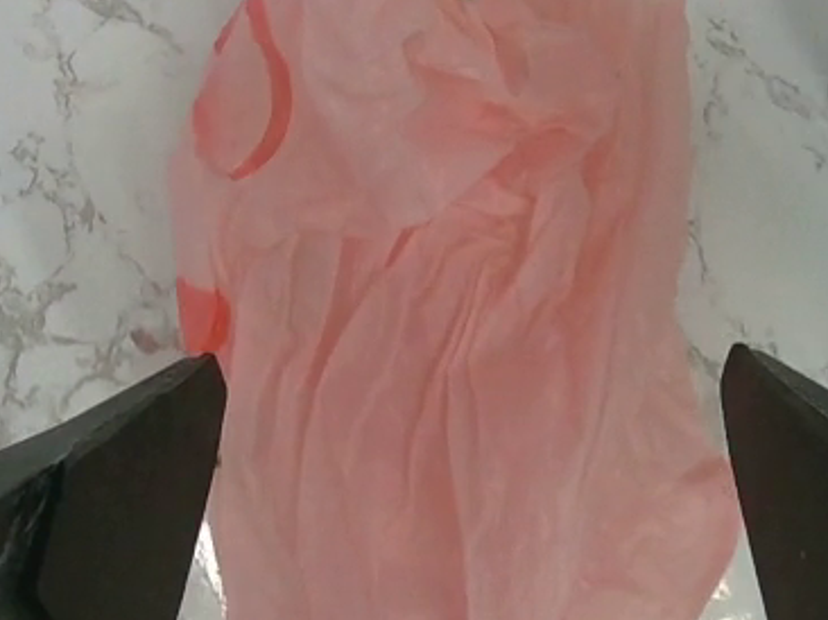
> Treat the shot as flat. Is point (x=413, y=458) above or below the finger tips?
below
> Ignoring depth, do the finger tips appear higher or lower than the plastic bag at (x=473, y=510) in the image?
higher
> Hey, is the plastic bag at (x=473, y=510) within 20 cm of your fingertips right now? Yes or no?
yes
